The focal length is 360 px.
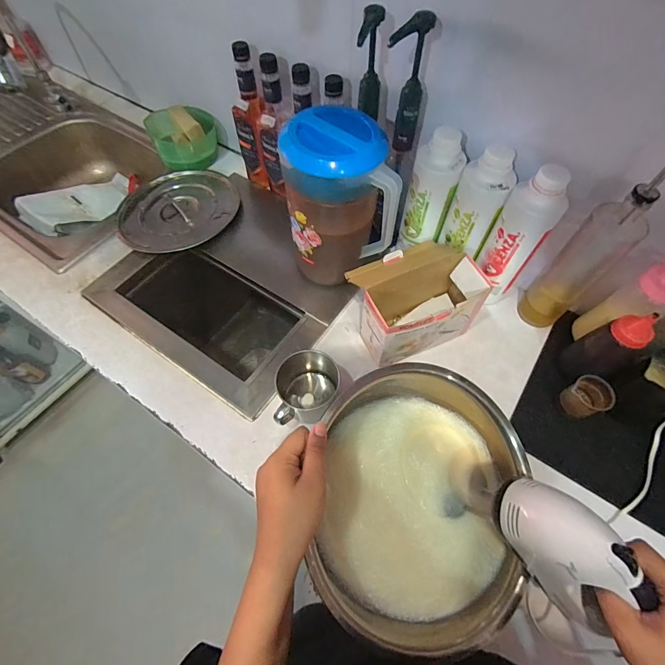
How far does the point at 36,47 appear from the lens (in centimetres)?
110.9

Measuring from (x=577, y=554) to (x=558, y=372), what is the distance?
361 mm

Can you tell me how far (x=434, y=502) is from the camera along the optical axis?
0.45m

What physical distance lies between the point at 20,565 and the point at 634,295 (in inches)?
80.21

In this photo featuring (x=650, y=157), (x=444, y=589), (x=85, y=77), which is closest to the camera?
(x=444, y=589)

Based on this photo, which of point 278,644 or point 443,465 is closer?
point 278,644

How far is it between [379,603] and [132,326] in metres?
0.58

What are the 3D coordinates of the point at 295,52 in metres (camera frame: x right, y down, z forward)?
(-0.066, -0.496, 0.629)

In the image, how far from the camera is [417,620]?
38.7 centimetres

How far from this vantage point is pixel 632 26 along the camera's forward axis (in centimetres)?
38.8

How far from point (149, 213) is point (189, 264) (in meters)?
0.19

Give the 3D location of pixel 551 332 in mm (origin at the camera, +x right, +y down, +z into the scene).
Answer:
(400, 0, 651)

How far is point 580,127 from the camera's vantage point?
480mm

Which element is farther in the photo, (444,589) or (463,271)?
(463,271)

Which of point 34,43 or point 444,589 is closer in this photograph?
point 444,589

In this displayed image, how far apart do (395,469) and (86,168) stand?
1.20m

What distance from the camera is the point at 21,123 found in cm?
98.1

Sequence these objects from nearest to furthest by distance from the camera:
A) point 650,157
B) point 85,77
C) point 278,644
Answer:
1. point 278,644
2. point 650,157
3. point 85,77

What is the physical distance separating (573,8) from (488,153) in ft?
0.53

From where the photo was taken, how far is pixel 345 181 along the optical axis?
0.50 meters

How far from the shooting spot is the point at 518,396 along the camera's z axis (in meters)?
0.60

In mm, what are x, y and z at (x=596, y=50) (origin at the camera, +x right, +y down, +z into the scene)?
(312, -333, 419)

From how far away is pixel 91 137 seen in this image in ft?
3.40
